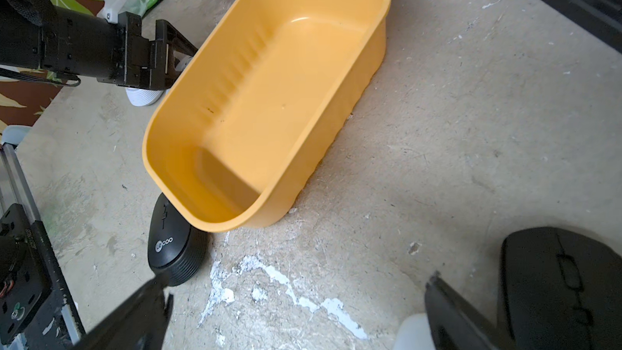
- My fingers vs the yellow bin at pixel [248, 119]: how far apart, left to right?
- Close to 5.1 cm to the left.
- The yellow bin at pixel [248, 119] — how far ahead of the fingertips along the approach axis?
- 21.4 cm from the fingertips.
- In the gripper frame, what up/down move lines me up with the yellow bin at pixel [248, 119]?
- It's 2.1 cm down.
